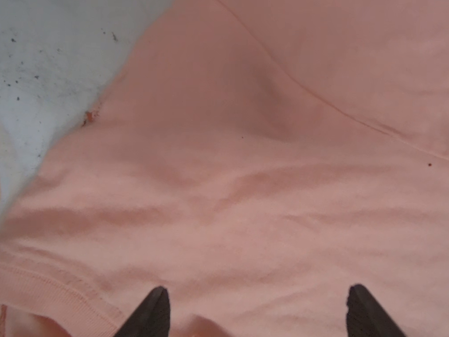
The peach-pink T-shirt near (366, 111) closer than 5 centimetres to the fingertips?
no

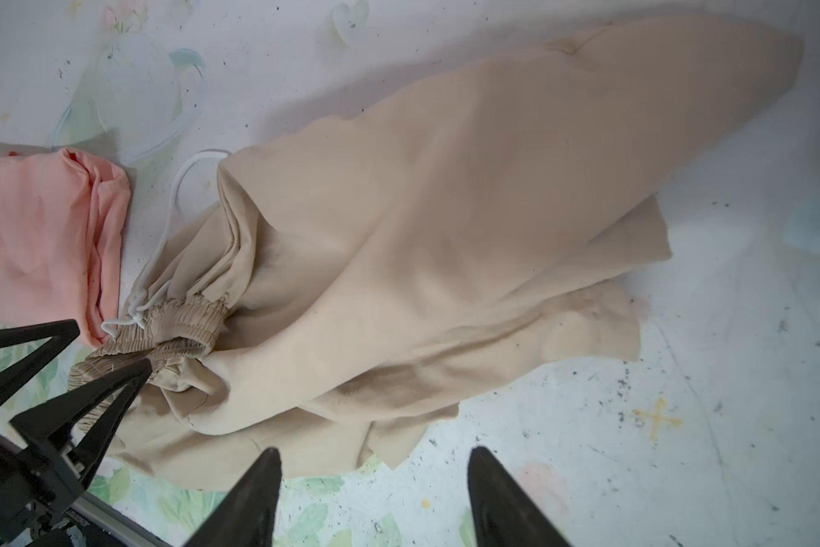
The white drawstring near (138, 304) closer than 80 centimetres to the fingertips?
yes

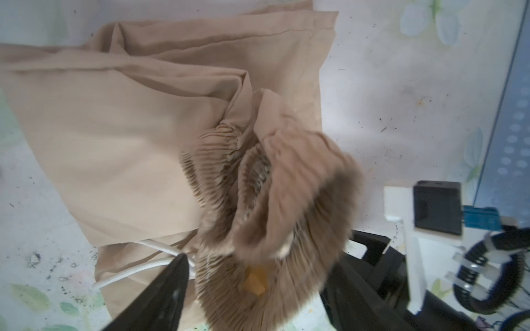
The beige garment near (113, 104) closer than 40 centimetres to the fingertips?
yes

